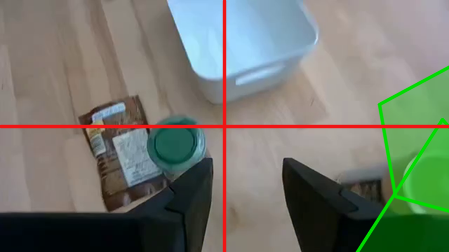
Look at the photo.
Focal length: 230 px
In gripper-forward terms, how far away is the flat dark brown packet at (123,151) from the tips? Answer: 0.143 metres
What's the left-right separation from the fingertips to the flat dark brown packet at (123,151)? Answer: 0.130 metres left
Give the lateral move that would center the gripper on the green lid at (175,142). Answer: 0.049 metres left
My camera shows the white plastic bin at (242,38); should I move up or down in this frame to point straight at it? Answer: up
